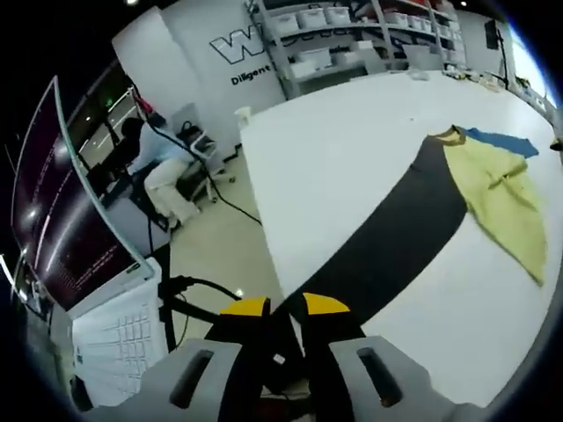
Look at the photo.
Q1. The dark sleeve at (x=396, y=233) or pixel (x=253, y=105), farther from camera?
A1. pixel (x=253, y=105)

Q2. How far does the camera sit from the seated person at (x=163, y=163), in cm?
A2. 138.0

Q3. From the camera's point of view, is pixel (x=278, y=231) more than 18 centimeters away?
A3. yes

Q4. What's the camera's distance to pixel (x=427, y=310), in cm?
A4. 14.7

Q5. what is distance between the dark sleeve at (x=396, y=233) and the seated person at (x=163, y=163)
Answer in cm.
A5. 176.0

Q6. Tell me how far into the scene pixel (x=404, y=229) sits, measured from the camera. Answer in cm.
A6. 22.7

